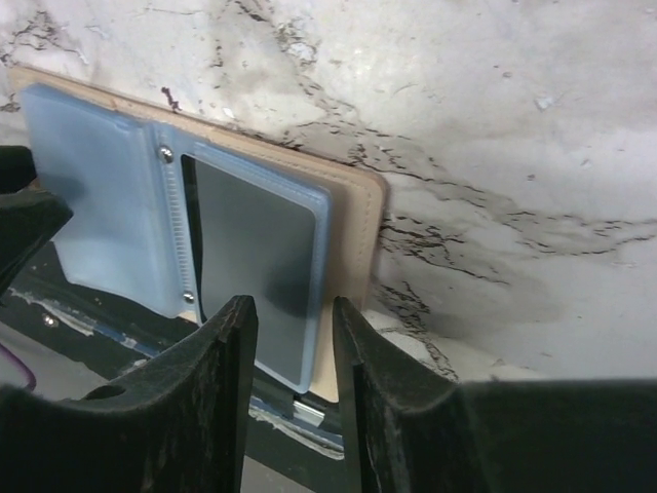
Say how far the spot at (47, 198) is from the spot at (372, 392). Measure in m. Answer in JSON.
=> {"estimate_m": 0.151}
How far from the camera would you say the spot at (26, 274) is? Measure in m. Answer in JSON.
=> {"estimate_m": 0.290}
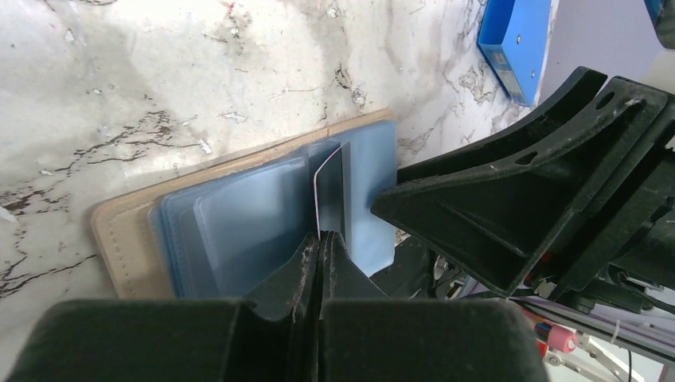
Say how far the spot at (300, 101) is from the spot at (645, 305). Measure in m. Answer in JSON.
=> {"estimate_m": 0.311}
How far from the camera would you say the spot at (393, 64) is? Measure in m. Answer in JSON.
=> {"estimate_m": 0.197}
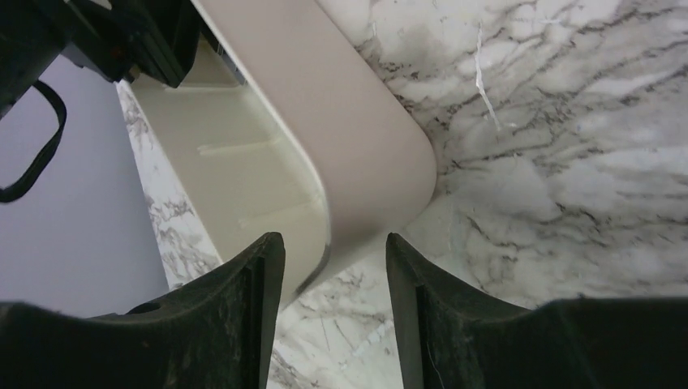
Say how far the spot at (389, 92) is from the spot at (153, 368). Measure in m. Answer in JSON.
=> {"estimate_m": 0.154}
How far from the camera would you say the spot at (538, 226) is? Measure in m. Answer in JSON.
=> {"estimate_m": 0.148}
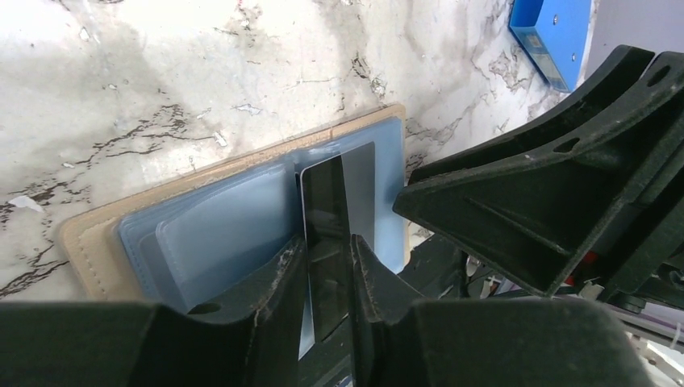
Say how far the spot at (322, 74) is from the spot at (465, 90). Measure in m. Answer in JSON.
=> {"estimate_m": 0.137}
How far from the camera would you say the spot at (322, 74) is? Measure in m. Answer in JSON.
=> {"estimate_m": 0.149}
